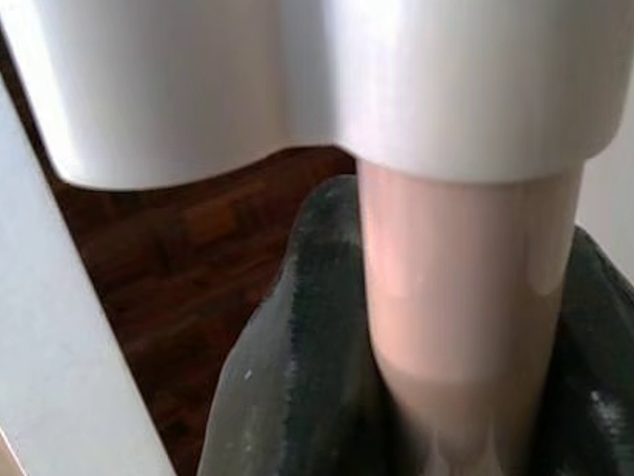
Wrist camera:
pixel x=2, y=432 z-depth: 74.3 cm
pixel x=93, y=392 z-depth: 78.6 cm
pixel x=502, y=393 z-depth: 5.8 cm
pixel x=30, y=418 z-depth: 75.5 cm
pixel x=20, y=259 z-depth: 72.9 cm
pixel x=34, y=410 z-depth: 75.6 cm
